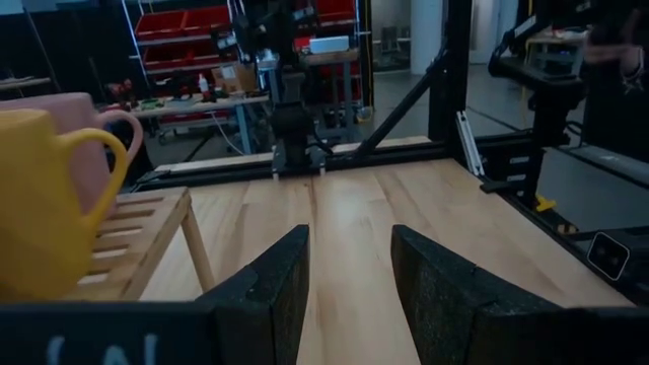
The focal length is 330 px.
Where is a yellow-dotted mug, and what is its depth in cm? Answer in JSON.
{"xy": [48, 232], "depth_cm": 17.7}
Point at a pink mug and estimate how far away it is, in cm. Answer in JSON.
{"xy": [71, 107], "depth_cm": 23.5}
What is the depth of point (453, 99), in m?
0.729
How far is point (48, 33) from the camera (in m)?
3.711
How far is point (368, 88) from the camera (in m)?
3.765
